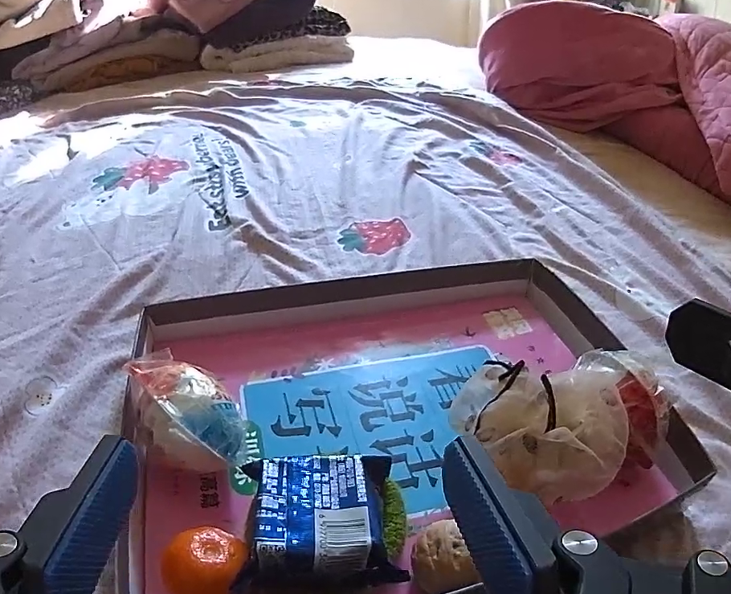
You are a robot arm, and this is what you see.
Estimate depth: point (42, 134). Report lengths in inches. Leave out the unit.
25.5
Can you tell me whether point (87, 210) or point (628, 69) is closer to the camera?
point (87, 210)
Report the depth value at point (341, 88). Report lengths in inches. Leave out the unit.
31.7
Is point (481, 481) in excess of 2.6 inches from the lens?
Yes
Let me know the depth of point (210, 274). Report lengths in inches. Leave out the unit.
15.5
What is the depth value of point (626, 411), in inches? Leave out the unit.
8.3
